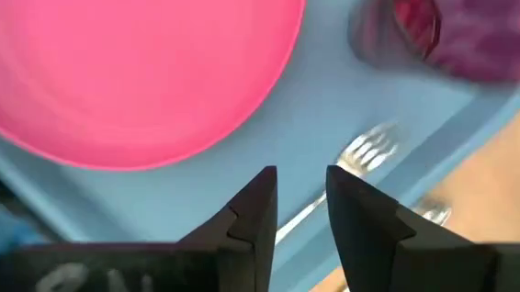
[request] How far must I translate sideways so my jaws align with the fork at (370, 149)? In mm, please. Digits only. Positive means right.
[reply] 60
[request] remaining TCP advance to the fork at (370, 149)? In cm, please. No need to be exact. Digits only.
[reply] 11
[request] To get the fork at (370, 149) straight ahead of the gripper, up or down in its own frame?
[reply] down
